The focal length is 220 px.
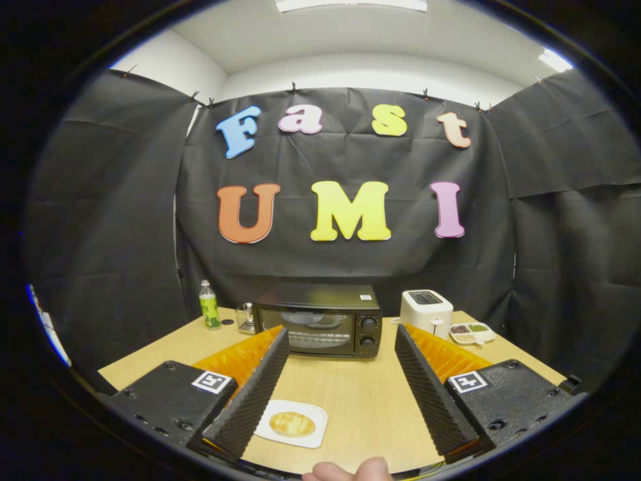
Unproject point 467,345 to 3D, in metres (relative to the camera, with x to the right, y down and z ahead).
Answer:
(0.436, 0.367, 0.477)

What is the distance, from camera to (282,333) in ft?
0.441

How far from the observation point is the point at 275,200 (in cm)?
98.1

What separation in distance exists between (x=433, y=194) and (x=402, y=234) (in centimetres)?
27.3

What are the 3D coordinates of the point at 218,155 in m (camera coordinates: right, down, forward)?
(-0.566, -0.528, 1.008)

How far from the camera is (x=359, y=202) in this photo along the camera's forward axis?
3.139ft

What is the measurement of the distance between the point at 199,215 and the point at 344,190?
28.21 inches

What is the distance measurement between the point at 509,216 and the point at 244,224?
1.342 m

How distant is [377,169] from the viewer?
0.963m

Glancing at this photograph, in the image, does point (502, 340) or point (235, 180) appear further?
point (235, 180)

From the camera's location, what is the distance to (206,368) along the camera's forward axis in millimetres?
79

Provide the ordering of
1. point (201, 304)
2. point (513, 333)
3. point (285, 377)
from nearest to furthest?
point (285, 377), point (201, 304), point (513, 333)

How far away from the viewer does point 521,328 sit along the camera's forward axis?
0.665 m

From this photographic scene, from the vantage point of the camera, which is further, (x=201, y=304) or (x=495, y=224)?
(x=495, y=224)

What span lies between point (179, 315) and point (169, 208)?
2.054 feet

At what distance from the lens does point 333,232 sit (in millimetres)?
943

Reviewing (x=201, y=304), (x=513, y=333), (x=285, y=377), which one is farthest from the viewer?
(x=513, y=333)

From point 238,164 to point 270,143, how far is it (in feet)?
0.647

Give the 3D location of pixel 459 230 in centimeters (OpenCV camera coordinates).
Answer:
(63.7, -5.9, 86.7)

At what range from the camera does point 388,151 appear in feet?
3.139

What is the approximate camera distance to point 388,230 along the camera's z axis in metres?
0.923

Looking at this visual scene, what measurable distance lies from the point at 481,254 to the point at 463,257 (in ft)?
0.369

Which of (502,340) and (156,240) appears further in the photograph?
(156,240)
